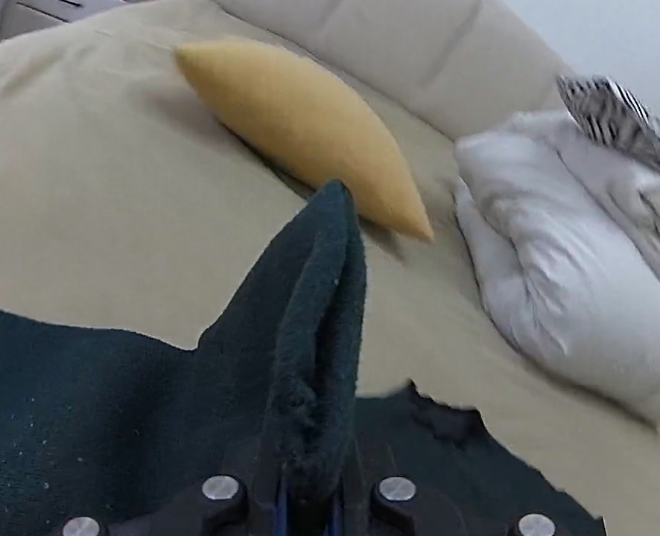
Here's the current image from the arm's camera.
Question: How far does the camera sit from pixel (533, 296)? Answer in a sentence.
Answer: The distance between the lens and pixel (533, 296) is 21.6 inches.

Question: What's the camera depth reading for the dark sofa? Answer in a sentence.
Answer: This image doesn't seem to have a dark sofa in it.

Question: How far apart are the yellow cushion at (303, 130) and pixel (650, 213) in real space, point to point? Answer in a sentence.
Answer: The direct distance between the yellow cushion at (303, 130) and pixel (650, 213) works out to 19.3 inches.

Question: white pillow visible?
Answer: yes

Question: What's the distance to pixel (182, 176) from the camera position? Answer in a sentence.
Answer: The camera is separated from pixel (182, 176) by 16.6 inches.

